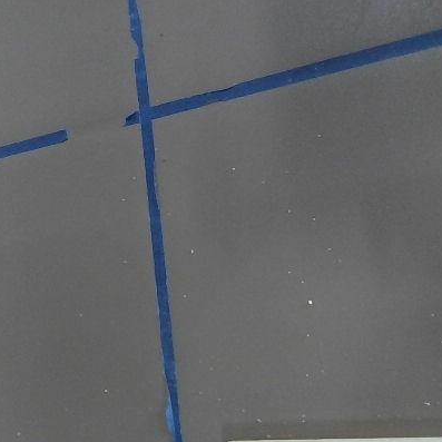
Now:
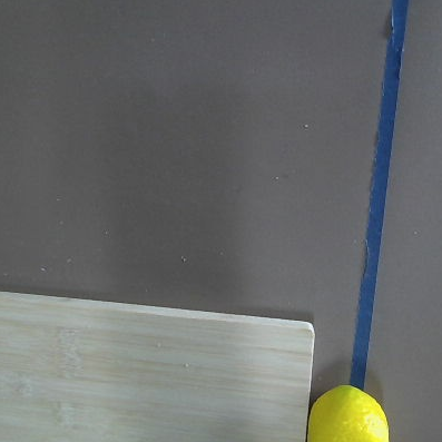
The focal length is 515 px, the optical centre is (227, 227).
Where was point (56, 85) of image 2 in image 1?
[405, 185]
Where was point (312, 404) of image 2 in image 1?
out of view
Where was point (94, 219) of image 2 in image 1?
out of view
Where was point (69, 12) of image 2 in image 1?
[407, 107]
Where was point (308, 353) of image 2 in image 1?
out of view
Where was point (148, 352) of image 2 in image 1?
out of view
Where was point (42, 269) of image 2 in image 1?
[427, 404]
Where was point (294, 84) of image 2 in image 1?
out of view
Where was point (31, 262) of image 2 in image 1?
[411, 396]
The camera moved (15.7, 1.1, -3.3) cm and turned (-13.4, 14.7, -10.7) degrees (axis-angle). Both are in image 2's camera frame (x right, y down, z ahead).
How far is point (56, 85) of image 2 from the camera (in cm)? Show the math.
Match in image 1: (405, 185)
Lens distortion: small
Corrected for the turn = (405, 185) rotated by (13.4, -14.7, 10.7) degrees = (286, 87)
Parallax in x = 286 - 56 = 230 px
Pixels from centre = 286 - 227 = 59 px
Depth = (focal length * move right - pixels from centre * move ahead) / parallax = (515 * 15.7 - 59 * (-3.3)) / 230 = (8085.5 - (-194.7)) / 230 = 8280.2 / 230 = 36.0 cm
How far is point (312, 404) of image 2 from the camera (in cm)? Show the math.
Match in image 1: out of view, so can't triangulate
Estimated depth ≈ 36.5 cm
